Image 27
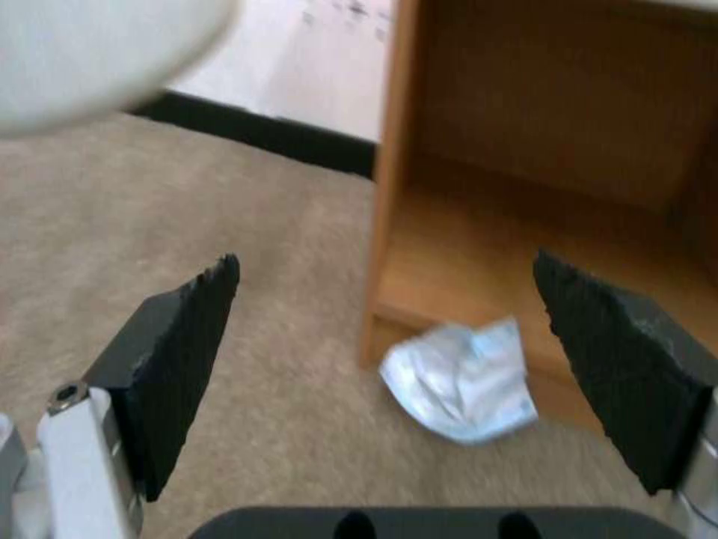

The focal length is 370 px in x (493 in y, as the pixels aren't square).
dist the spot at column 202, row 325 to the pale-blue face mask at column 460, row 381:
29.2 cm
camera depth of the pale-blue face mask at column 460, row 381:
34.6 cm
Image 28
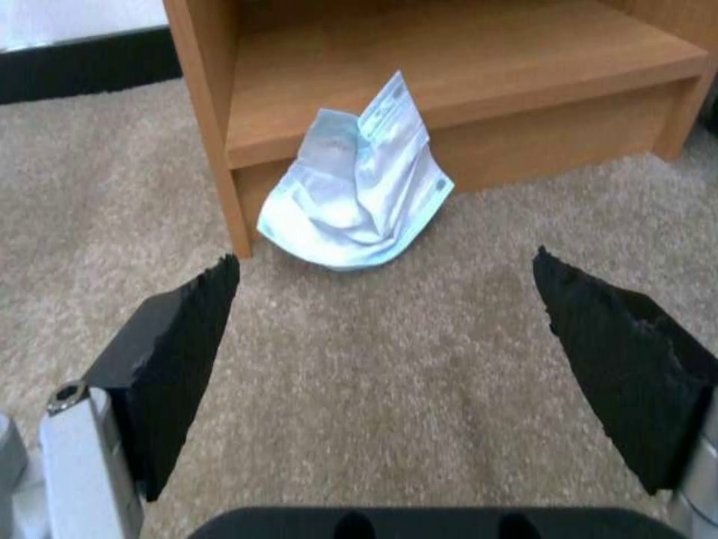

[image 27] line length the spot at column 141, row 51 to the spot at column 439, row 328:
26.5 cm
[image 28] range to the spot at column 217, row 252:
30.5 cm
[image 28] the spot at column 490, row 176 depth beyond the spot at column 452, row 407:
10.8 cm
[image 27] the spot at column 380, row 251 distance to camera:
33.2 cm
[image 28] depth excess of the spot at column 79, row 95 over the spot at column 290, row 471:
29.5 cm
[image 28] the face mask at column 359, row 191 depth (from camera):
26.9 cm
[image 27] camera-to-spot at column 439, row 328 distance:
32.4 cm
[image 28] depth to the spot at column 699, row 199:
30.0 cm
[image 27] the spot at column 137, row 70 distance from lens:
21.4 cm
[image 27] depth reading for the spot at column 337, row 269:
49.7 cm
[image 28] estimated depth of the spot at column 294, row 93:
29.5 cm
